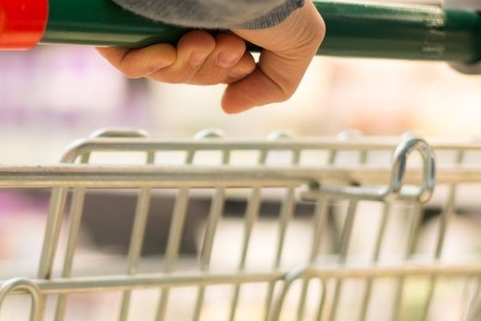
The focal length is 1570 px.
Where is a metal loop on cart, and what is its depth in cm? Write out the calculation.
Position in the image: (396, 178)
Opposite edges: (305, 199), (435, 165)
Apparent span = √((435 - 305)² + (199 - 165)²) = 134 px
True span ≈ 10.2 cm
Distance = focal length × true span / apparent span = 1570 × 10.2 / 134 = 119.5 cm
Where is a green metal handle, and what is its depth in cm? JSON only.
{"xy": [340, 21], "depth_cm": 108.1}
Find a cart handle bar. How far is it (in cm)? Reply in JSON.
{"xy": [98, 21], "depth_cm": 95.7}
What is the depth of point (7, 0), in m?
0.915
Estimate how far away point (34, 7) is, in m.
0.928
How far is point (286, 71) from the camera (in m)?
1.102
